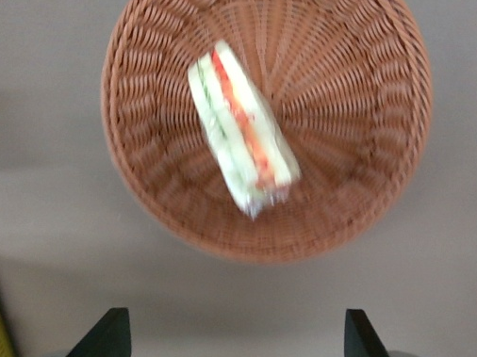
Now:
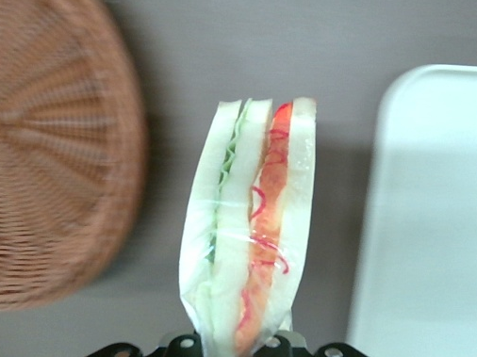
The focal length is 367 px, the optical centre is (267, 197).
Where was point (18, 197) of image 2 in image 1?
hidden
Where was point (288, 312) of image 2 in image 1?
moved
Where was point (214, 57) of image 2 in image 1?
[447, 50]
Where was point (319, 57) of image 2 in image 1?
out of view
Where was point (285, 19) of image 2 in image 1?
out of view
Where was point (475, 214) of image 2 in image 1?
out of view
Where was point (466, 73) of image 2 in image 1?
out of view
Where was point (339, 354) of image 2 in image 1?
on the gripper
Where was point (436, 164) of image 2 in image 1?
out of view
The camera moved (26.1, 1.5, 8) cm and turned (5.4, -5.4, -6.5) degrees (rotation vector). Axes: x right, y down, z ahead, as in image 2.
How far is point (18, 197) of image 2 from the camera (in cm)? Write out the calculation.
Same point in image 1: hidden, so can't triangulate
Estimated depth ≈ 30.7 cm
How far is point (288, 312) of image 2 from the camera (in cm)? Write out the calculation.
Same point in image 1: it moved, so can't triangulate
Estimated depth ≈ 13.7 cm
